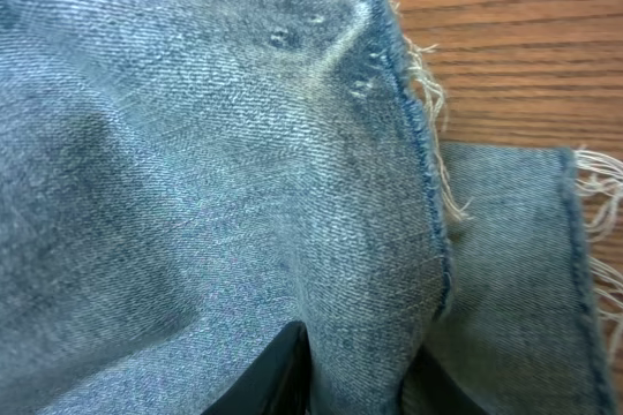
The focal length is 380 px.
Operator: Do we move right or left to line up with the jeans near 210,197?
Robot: Left, as far as I can tell.
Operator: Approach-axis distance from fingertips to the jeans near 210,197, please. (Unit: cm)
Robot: About 2.7 centimetres, forward only.
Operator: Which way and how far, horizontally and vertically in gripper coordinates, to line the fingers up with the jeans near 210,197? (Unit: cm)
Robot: Shift 3.9 centimetres to the left and 2.8 centimetres up.
